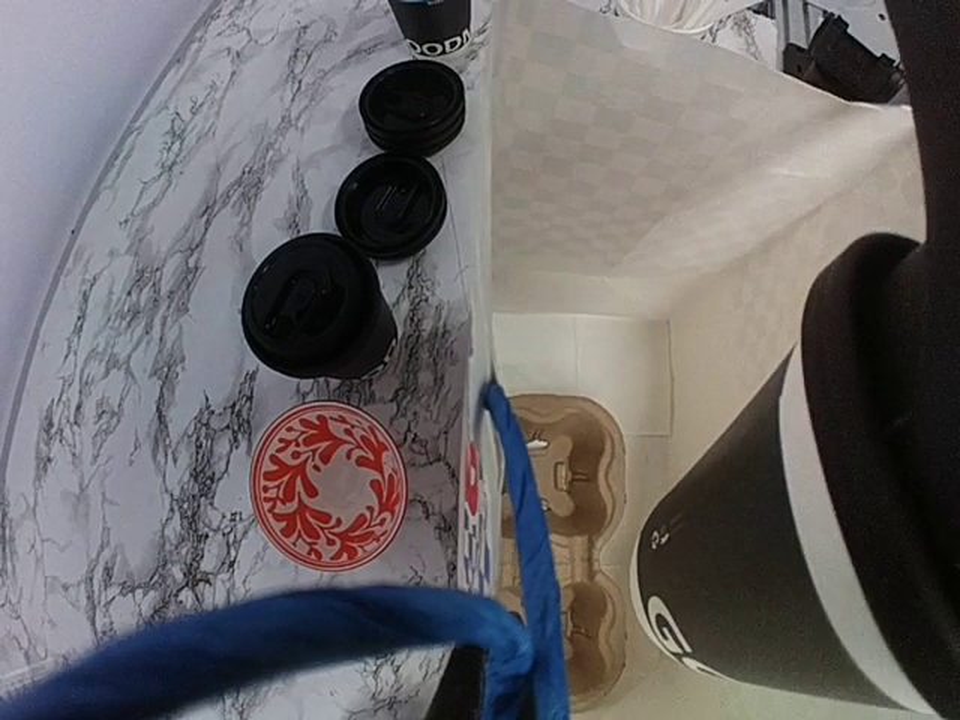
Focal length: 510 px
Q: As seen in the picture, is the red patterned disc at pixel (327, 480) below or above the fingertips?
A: above
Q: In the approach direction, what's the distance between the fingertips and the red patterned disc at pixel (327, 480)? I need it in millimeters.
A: 231 mm
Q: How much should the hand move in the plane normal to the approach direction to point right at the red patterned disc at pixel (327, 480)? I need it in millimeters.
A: 123 mm left and 138 mm down
